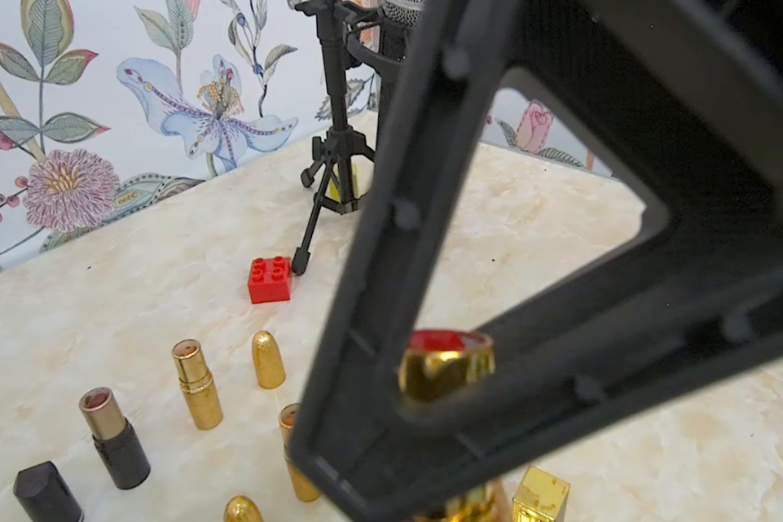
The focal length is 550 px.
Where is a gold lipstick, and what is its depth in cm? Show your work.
Position in the image: (196, 383)
Endpoints: (180, 341), (214, 426)
Size in the image = √((214 - 180)² + (426 - 341)²) = 92 px
Physical size ≈ 6.0 cm
Distance from the camera = focal length × physical size / size in the image = 550 × 6.0 / 92 = 35.9 cm
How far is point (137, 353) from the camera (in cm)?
41.9
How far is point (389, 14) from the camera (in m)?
0.408
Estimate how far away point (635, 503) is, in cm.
31.8
